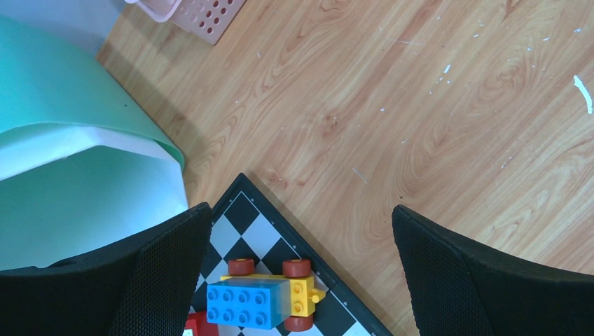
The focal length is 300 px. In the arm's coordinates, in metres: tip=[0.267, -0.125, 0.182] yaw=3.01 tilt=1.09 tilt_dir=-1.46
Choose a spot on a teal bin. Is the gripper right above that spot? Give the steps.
Teal bin: pixel (92, 161)
Going straight down, the gripper lands at: (373, 215)
Offset right in the image ≈ -0.414 m
Offset up in the image ≈ 0.074 m
Image right, in the arm's axes = (cos(yaw), sin(yaw)) = (cos(3.01), sin(3.01)) = (-0.991, 0.131)
Image up, in the arm's axes = (-sin(yaw), cos(yaw)) = (-0.131, -0.991)
Move = offset right × image right + offset up × image up = -0.414 × (-0.991, 0.131) + 0.074 × (-0.131, -0.991) = (0.401, -0.128) m
New position = tip + move = (0.267, -0.125) + (0.401, -0.128) = (0.668, -0.253) m
Length of the move = √(0.401² + (-0.128)²) = 0.421 m
Lined up (within 0.02 m)? 0.421 ≥ 0.02, so no
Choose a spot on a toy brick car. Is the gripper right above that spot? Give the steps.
Toy brick car: pixel (252, 300)
Going straight down, the gripper lands at: (373, 215)
Offset right in the image ≈ -0.080 m
Offset up in the image ≈ -0.071 m
Image right, in the arm's axes = (cos(yaw), sin(yaw)) = (cos(3.01), sin(3.01)) = (-0.991, 0.131)
Image up, in the arm's axes = (-sin(yaw), cos(yaw)) = (-0.131, -0.991)
Move = offset right × image right + offset up × image up = -0.080 × (-0.991, 0.131) + (-0.071) × (-0.131, -0.991) = (0.089, 0.060) m
New position = tip + move = (0.267, -0.125) + (0.089, 0.060) = (0.356, -0.065) m
Length of the move = √(0.089² + 0.060²) = 0.107 m
Lined up (within 0.02 m)? 0.107 ≥ 0.02, so no
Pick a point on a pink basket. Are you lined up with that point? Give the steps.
Pink basket: pixel (203, 17)
Going straight down, the gripper lands at: (373, 215)
Offset right in the image ≈ -0.189 m
Offset up in the image ≈ 0.235 m
Image right, in the arm's axes = (cos(yaw), sin(yaw)) = (cos(3.01), sin(3.01)) = (-0.991, 0.131)
Image up, in the arm's axes = (-sin(yaw), cos(yaw)) = (-0.131, -0.991)
Move = offset right × image right + offset up × image up = -0.189 × (-0.991, 0.131) + 0.235 × (-0.131, -0.991) = (0.157, -0.258) m
New position = tip + move = (0.267, -0.125) + (0.157, -0.258) = (0.424, -0.383) m
Length of the move = √(0.157² + (-0.258)²) = 0.302 m
Lined up (within 0.02 m)? 0.302 ≥ 0.02, so no
